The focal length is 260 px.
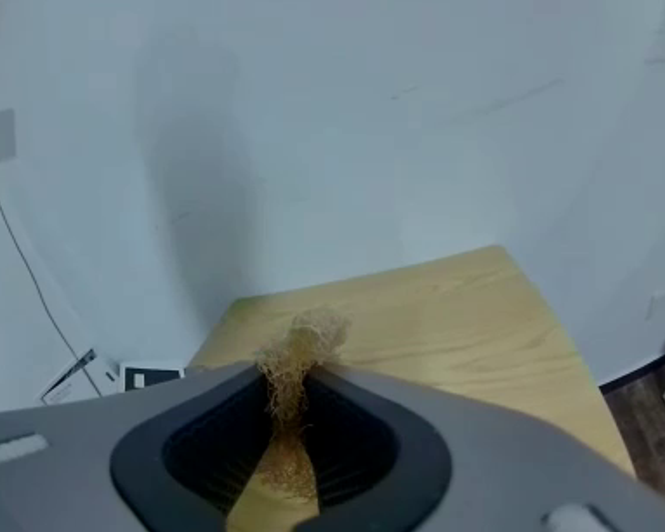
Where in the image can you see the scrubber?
(292, 371)

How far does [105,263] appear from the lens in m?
0.646

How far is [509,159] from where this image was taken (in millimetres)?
399

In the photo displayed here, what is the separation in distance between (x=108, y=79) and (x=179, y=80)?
0.709 feet

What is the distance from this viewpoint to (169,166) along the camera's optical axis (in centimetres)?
47.2

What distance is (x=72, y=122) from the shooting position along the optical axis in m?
0.420

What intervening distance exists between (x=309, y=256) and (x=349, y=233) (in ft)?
0.328

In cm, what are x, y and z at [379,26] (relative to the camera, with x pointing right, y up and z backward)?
(8.8, 36.1, -31.3)

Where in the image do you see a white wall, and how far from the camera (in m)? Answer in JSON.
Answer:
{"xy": [422, 58], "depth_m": 0.333}

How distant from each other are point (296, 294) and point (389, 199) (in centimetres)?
28.2

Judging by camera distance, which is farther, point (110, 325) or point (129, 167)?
point (110, 325)

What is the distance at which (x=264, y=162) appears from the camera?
1.490ft

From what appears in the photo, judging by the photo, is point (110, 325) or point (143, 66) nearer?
point (143, 66)

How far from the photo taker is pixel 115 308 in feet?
2.460

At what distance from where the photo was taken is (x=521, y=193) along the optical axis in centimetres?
42.7

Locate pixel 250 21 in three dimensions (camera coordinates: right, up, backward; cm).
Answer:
(-12.2, 40.9, -31.6)

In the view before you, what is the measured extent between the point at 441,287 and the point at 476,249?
126 millimetres

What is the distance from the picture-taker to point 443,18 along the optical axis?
293 millimetres

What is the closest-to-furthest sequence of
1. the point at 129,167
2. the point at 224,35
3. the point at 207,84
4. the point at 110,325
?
the point at 224,35 < the point at 207,84 < the point at 129,167 < the point at 110,325
